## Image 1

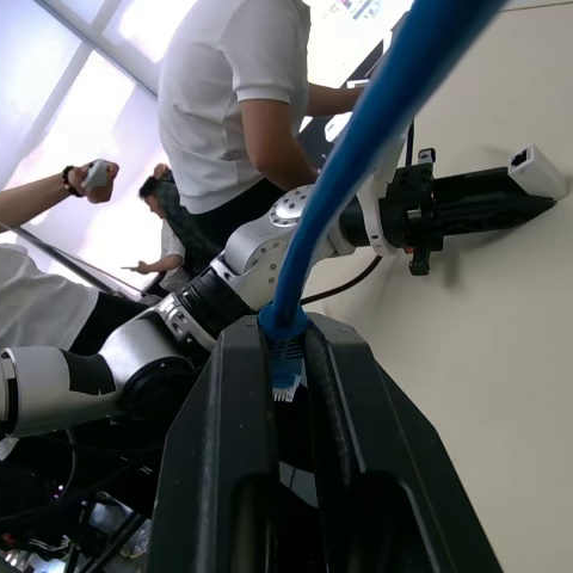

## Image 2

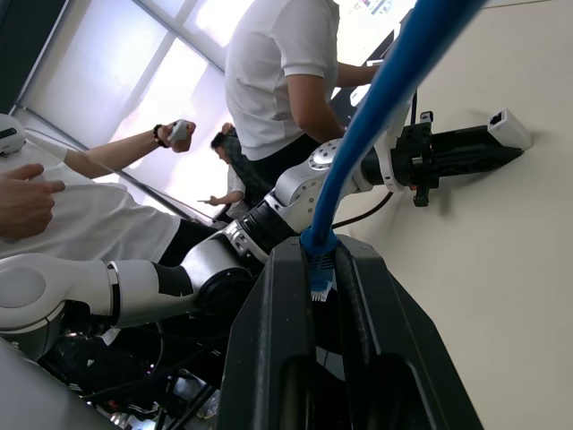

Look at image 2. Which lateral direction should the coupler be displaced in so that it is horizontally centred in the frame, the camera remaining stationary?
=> left
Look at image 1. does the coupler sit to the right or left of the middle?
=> right
